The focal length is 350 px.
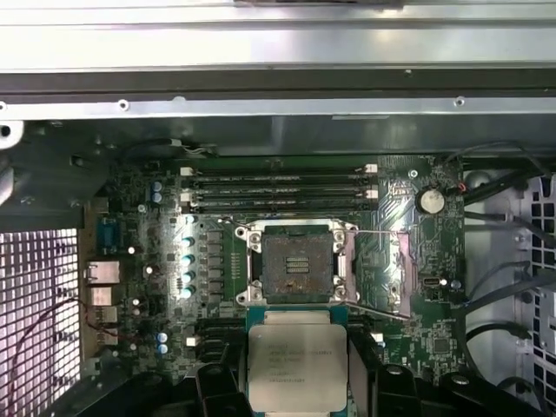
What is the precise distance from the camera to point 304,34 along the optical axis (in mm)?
140

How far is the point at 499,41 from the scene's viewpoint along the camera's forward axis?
142mm

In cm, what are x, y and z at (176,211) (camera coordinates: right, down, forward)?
(-8.4, -0.2, 28.9)

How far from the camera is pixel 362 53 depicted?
0.140 m

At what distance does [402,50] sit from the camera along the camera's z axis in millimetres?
140

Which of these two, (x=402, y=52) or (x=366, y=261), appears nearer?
(x=402, y=52)

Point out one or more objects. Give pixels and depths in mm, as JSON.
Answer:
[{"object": "bare socket", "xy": [297, 263], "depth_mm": 287}, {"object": "cpu", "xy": [297, 368], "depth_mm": 149}, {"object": "load plate", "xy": [388, 268], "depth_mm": 291}]

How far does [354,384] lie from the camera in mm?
134

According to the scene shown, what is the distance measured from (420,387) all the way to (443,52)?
12.8cm

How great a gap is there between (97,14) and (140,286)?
0.693ft

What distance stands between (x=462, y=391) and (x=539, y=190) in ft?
0.870

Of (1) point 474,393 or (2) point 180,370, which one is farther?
(2) point 180,370

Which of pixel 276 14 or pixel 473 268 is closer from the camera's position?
pixel 276 14

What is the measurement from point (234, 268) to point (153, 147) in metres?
0.115

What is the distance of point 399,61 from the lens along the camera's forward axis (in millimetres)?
141

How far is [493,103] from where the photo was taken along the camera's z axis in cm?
14.2

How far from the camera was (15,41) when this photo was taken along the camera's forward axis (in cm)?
13.9

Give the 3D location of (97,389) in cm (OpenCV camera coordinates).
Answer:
(-13.7, 13.5, 26.0)
